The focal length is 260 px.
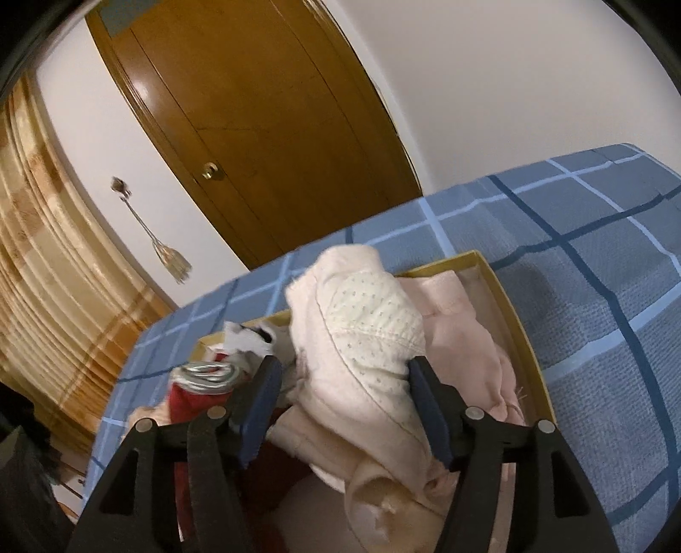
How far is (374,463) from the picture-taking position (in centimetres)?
8.2

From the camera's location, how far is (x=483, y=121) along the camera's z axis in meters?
0.56

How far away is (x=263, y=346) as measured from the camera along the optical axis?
163mm

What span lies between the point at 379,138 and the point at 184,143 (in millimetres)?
831

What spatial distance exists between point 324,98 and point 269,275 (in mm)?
898

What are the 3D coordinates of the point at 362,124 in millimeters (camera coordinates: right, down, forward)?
(81, -716, 944)

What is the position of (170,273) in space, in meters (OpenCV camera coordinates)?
(-0.820, -0.092, 1.034)

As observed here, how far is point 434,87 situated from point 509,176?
0.66 m

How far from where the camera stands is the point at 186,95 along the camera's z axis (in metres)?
0.66

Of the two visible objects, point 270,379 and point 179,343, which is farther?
point 179,343

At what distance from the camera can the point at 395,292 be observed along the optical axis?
12.6 centimetres

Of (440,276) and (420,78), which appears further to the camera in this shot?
(420,78)

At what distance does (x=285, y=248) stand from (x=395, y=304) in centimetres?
109.2

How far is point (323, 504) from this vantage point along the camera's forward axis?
12.1 centimetres

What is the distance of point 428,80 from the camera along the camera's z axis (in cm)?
63.1

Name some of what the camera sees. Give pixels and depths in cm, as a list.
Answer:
- drawer (515, 323): 12.4 cm

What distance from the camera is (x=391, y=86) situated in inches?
33.30

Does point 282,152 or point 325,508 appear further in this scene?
point 282,152
